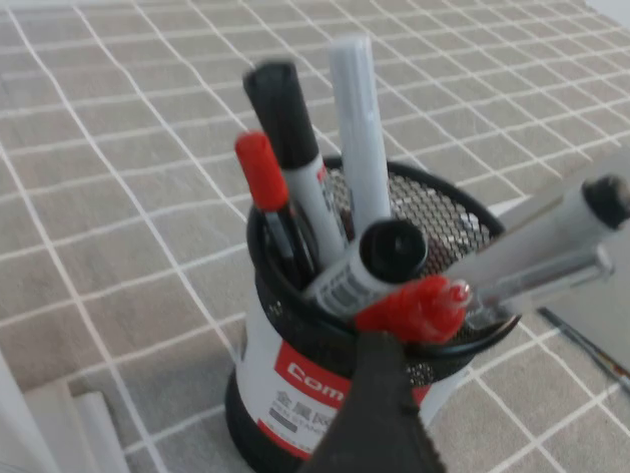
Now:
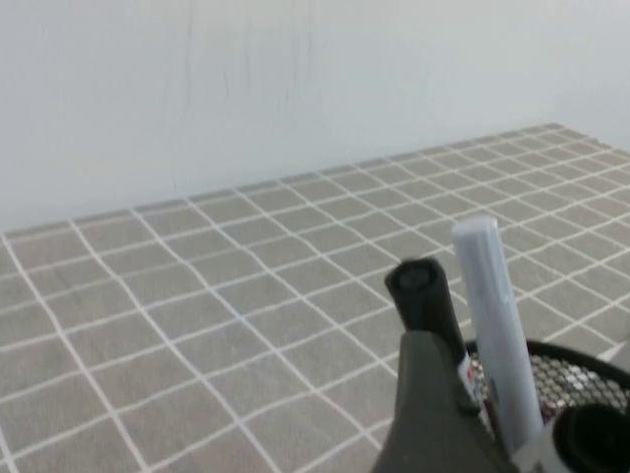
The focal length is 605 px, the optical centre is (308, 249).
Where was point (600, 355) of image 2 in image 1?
[505, 202]
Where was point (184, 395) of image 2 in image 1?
[97, 187]
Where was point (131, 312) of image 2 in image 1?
[57, 106]
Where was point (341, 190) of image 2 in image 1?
[301, 17]
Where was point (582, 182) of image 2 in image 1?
[552, 43]
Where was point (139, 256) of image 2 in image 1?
[75, 53]
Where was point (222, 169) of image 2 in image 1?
out of view
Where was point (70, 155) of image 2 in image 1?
out of view
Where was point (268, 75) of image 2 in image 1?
out of view
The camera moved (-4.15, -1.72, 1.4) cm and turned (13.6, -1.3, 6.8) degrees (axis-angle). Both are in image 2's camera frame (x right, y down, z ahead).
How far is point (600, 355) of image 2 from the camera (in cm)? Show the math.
Match in image 1: (505, 202)
Lens distortion: small
Without the rotation = (505, 202) rotated by (-13.6, 1.3, -6.8) degrees = (523, 322)
Shift in x = 523 - 600 = -77 px
Pixels from centre = 523 - 308 = 215 px
Depth = (focal length × move right - pixels from centre × move ahead) / shift = (605 × (-4.15) - 215 × 1.4) / (-77) = (-2510.75 - 301) / (-77) = -2811.75 / (-77) = 36.5 cm
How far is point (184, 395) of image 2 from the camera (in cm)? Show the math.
Match in image 1: (97, 187)
Lens distortion: small
Without the rotation = (97, 187) rotated by (-13.6, 1.3, -6.8) degrees = (113, 356)
Shift in x = 113 - 184 = -71 px
Pixels from centre = 113 - 308 = -195 px
Depth = (focal length × move right - pixels from centre × move ahead) / shift = (605 × (-4.15) - (-195) × 1.4) / (-71) = (-2510.75 - (-273)) / (-71) = -2237.75 / (-71) = 31.5 cm
